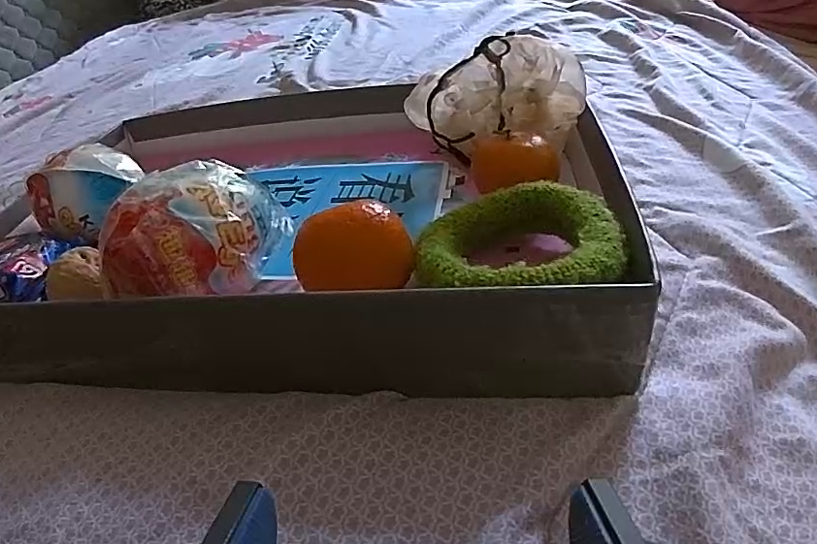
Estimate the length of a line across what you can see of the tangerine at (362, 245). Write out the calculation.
Real size ≈ 4.0 cm
Edge pixels: (293, 245), (413, 245)
Apparent size = 413 - 293 = 120 px
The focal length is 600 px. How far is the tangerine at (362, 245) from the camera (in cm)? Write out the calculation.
Distance from the camera = focal length · real size / apparent size = 600 · 4.0 / 120 = 20.0 cm
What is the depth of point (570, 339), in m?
0.161
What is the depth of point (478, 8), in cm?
59.8
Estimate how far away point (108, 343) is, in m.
0.178
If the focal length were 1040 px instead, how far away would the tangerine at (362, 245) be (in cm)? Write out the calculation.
Distance from the camera = focal length · real size / apparent size = 1040 · 4.0 / 120 = 34.7 cm
